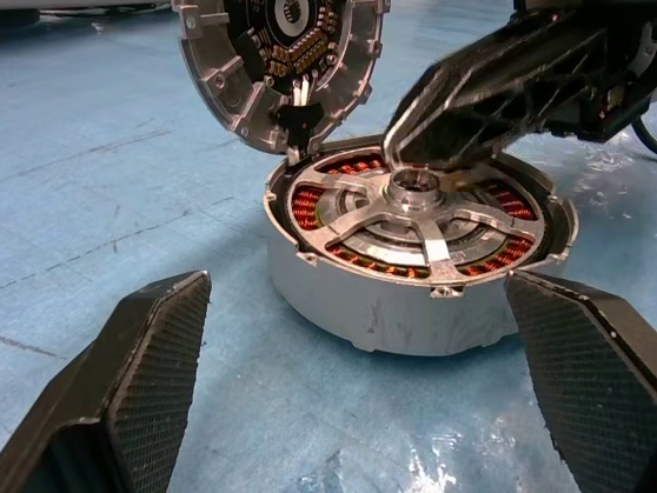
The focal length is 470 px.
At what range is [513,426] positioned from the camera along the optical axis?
0.12 meters

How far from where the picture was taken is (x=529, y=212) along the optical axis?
14.6 centimetres

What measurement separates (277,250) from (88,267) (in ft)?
0.25

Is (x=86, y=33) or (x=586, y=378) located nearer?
(x=586, y=378)

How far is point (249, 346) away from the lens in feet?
0.44

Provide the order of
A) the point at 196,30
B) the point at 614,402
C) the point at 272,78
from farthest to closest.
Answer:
1. the point at 272,78
2. the point at 196,30
3. the point at 614,402

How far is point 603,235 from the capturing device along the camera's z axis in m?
0.18

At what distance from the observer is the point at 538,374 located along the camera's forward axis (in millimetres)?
92

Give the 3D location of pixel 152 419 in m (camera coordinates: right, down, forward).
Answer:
(-0.027, 0.027, 0.070)

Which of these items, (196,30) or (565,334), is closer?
(565,334)

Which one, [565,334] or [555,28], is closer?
[565,334]

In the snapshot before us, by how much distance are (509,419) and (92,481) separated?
9.6 centimetres

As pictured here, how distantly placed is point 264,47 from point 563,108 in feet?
0.33

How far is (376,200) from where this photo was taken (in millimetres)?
145

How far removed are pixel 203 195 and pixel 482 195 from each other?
0.382 feet

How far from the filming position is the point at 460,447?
0.361 ft

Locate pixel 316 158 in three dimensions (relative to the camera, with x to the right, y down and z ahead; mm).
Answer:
(-5, -32, 169)

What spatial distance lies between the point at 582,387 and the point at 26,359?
136mm

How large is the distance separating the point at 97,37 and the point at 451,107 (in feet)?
1.46

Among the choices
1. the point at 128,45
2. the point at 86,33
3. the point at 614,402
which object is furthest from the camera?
the point at 86,33

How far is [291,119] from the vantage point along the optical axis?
15.8 cm

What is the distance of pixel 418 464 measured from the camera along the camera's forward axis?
106 millimetres

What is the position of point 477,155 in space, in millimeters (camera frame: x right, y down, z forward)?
(45, -27, 140)
